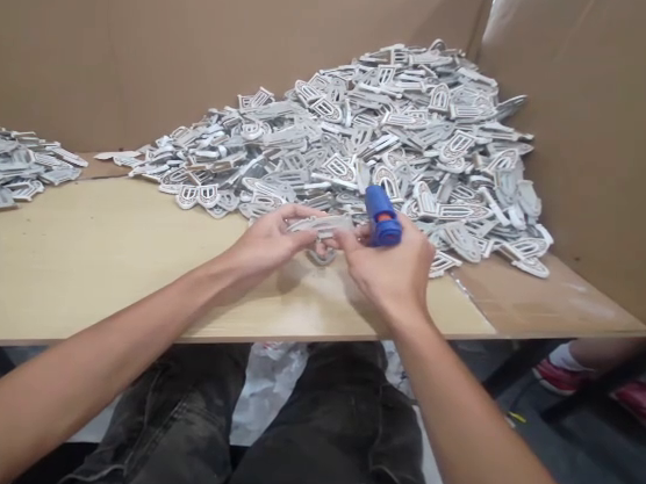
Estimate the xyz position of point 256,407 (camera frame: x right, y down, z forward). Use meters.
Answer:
(-0.162, 0.509, 0.879)

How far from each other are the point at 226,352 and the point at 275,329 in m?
0.169

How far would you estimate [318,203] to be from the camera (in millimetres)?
591

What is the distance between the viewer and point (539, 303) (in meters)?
0.486

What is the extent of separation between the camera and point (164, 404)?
1.335 feet

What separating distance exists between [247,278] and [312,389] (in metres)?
0.332

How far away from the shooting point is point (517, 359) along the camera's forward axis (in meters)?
0.865

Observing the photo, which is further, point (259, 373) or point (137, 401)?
point (259, 373)

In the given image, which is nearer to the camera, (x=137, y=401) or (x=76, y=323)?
(x=76, y=323)

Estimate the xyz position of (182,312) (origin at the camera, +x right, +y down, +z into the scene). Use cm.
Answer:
(-12.5, 8.2, 31.4)

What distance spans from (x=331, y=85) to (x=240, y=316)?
1.906 feet

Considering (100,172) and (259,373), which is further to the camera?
(259,373)

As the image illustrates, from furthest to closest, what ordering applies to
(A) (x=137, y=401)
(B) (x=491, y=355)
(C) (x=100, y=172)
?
1. (B) (x=491, y=355)
2. (C) (x=100, y=172)
3. (A) (x=137, y=401)

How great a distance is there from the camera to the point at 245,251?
0.353 m

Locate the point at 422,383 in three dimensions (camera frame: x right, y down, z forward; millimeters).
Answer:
(78, 155, 331)

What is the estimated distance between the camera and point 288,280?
44.7 centimetres

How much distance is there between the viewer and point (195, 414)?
413 mm

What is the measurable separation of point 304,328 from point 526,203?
426 mm

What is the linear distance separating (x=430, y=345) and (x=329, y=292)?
0.462ft

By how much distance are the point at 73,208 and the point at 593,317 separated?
0.709 metres

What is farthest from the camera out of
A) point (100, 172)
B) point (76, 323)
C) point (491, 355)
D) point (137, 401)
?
point (491, 355)

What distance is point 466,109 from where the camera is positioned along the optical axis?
646mm

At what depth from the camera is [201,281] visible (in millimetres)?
330
